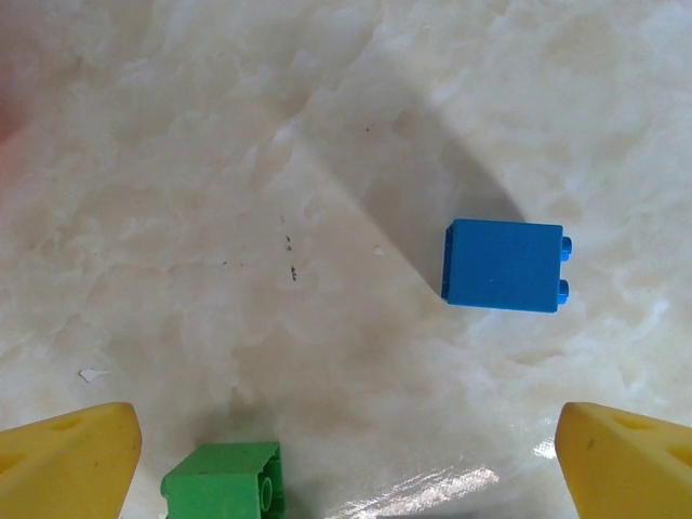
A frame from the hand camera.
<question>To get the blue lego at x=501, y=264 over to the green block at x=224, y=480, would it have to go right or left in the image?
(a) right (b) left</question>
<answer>b</answer>
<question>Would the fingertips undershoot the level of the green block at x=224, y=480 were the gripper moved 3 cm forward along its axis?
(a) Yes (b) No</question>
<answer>a</answer>
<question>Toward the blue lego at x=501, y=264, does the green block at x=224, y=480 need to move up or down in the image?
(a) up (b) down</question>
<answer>a</answer>
